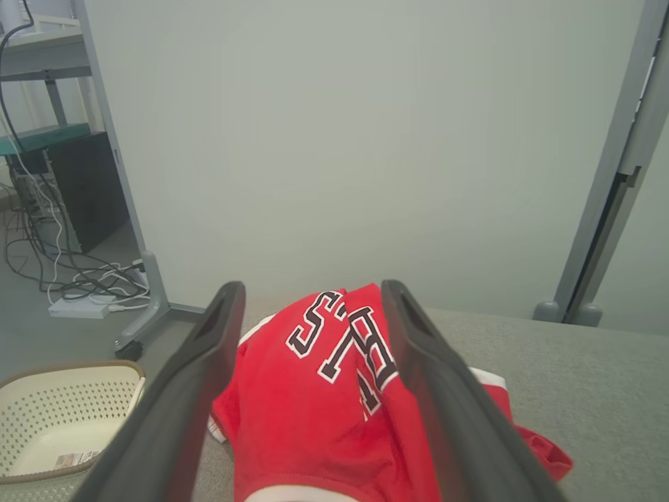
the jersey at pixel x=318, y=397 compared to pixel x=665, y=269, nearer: The jersey at pixel x=318, y=397.
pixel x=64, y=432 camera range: 632 millimeters.
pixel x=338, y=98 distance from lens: 610 millimeters.
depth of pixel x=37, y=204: 1341 millimeters.
